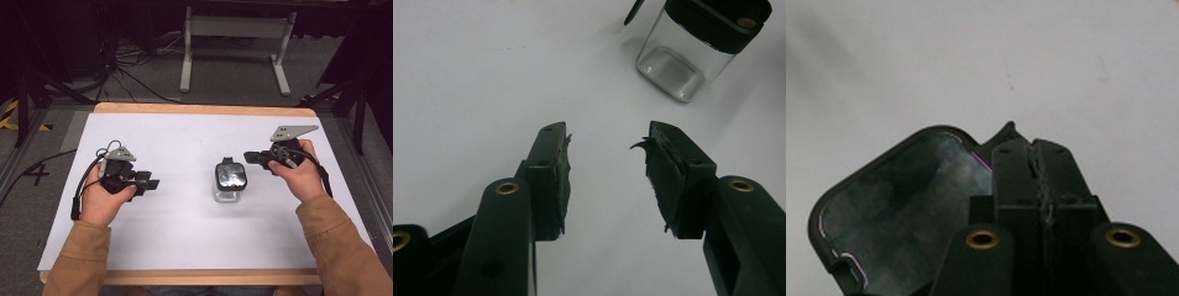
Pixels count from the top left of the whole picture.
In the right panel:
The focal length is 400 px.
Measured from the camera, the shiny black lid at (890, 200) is 0.153 m away.
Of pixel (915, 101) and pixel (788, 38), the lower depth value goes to pixel (915, 101).
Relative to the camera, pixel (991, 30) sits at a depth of 0.356 m.
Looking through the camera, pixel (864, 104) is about 0.311 m away.
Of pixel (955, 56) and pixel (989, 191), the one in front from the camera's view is pixel (989, 191).
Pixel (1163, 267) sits 0.062 m from the camera.
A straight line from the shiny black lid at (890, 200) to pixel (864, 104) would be 0.176 m long.
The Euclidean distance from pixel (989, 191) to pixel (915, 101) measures 0.178 m.
